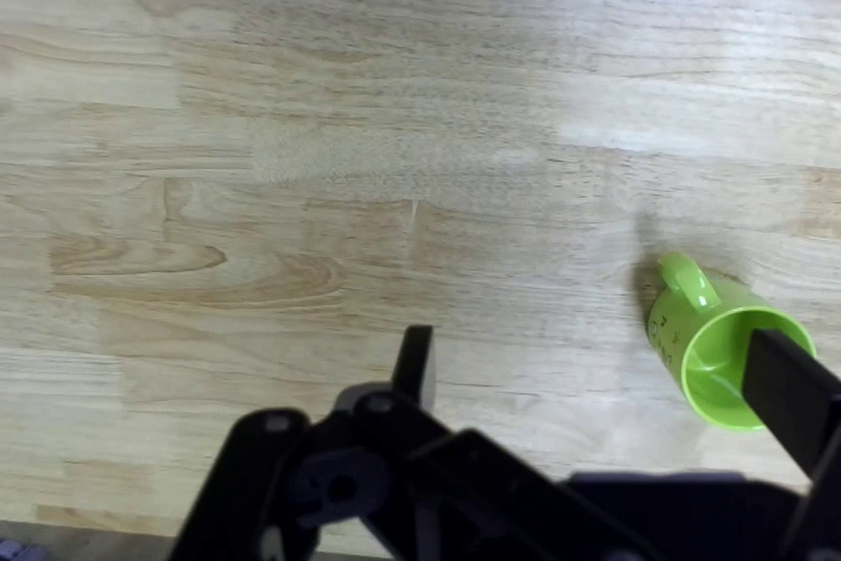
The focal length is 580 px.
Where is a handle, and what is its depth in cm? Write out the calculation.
Position in the image: (683, 276)
Endpoints: (666, 254), (708, 309)
Size in the image = √((708 - 666)² + (309 - 254)²) = 69 px
Actual size ≈ 4.7 cm
Distance from the camera = focal length · actual size / size in the image = 580 · 4.7 / 69 = 39.5 cm
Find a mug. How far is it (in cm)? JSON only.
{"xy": [708, 312], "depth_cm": 37.3}
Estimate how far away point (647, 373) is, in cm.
47.5
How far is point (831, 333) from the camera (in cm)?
46.1
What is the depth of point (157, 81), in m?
0.434
